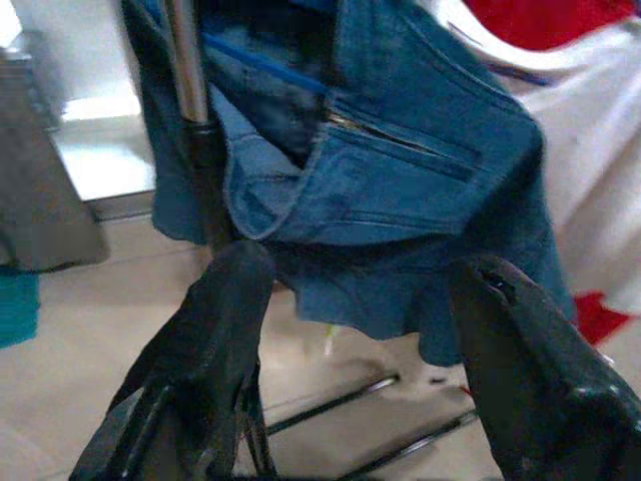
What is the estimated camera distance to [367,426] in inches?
34.53

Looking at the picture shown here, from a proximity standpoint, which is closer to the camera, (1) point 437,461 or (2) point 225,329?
(2) point 225,329

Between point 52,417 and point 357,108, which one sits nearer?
point 357,108

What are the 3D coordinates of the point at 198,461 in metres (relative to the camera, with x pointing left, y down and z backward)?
(0.020, 0.036, -0.065)

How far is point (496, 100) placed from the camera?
0.256 m

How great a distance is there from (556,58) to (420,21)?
0.683ft

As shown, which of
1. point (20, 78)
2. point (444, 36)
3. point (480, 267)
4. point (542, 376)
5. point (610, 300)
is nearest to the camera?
point (542, 376)

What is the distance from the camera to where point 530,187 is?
0.289 metres

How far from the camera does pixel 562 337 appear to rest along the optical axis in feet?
0.213

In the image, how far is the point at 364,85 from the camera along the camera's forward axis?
0.243 m

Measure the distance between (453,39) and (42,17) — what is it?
40.78 inches

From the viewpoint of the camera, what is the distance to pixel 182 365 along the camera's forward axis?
0.061 metres

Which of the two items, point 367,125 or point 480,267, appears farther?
point 367,125

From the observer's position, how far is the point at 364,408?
905mm

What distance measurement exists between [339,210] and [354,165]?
31 mm

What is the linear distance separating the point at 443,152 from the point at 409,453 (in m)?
0.762

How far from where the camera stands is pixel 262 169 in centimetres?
28.2

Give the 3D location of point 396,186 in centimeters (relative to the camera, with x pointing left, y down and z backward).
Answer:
(-5.1, -3.7, -27.7)

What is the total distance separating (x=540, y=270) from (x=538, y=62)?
19.3cm

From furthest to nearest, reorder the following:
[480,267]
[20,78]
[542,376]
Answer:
[20,78]
[480,267]
[542,376]

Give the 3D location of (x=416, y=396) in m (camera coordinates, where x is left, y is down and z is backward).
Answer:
(-0.216, 0.358, -0.922)

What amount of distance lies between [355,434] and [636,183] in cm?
71.1

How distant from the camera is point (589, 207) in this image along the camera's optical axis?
429 mm
